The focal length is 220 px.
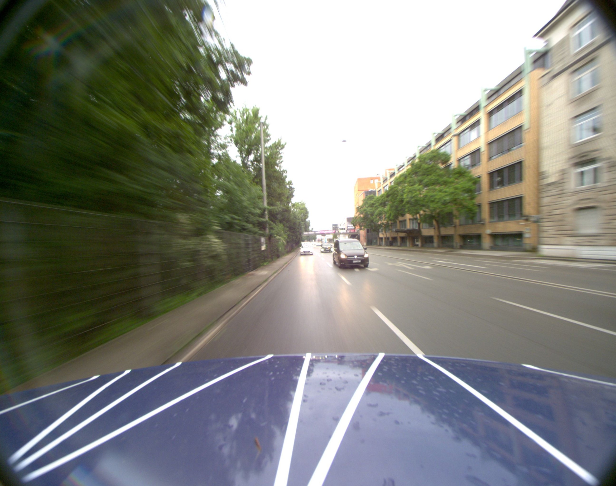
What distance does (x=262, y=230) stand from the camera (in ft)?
55.0

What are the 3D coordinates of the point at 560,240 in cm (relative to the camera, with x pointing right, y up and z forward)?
(1959, 35, 1688)

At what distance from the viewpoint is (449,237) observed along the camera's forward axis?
130 ft

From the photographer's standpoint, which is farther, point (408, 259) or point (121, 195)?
point (408, 259)

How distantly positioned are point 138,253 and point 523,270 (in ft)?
51.2

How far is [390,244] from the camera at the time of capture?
53.4m

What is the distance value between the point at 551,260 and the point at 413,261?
8.98 metres

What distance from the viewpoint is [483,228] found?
30.1 m

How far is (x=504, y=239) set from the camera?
92.8 feet

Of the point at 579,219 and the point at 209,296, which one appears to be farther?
the point at 579,219

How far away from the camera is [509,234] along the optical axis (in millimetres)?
27478

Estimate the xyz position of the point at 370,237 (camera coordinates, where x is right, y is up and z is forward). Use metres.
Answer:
(21.72, 2.75, 77.20)

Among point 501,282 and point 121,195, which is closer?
point 121,195

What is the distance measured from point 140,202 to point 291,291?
5.11 m

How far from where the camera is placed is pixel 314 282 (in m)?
9.20

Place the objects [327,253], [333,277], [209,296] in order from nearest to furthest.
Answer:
1. [209,296]
2. [333,277]
3. [327,253]

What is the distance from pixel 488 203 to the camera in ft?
96.2

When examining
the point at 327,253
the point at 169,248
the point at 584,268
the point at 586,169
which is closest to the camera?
the point at 584,268

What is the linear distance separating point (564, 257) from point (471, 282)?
12.8 metres

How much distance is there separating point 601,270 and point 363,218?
5856 cm

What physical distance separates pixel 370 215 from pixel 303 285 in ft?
207

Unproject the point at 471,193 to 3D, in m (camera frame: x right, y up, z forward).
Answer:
(20.79, 6.65, 27.78)

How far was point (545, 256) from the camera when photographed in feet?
50.8
